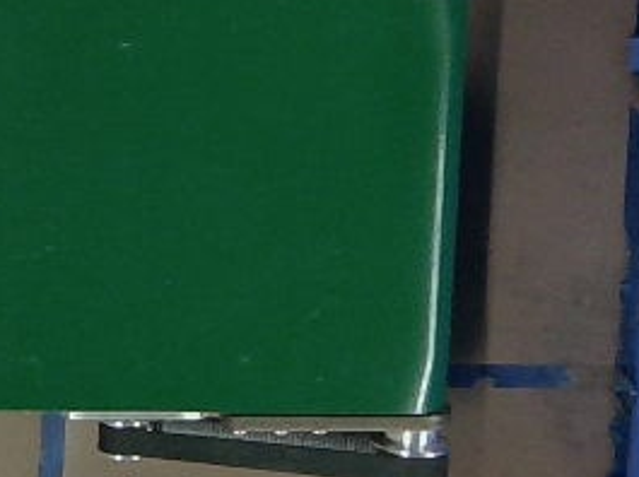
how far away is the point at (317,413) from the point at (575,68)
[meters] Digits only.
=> 0.185
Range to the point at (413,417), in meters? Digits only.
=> 0.401
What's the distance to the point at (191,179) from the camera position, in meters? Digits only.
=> 0.372
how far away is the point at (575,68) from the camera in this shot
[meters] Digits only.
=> 0.473
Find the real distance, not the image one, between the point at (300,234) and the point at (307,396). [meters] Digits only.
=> 0.056
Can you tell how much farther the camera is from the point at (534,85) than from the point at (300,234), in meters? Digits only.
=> 0.086
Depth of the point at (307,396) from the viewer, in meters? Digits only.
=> 0.391
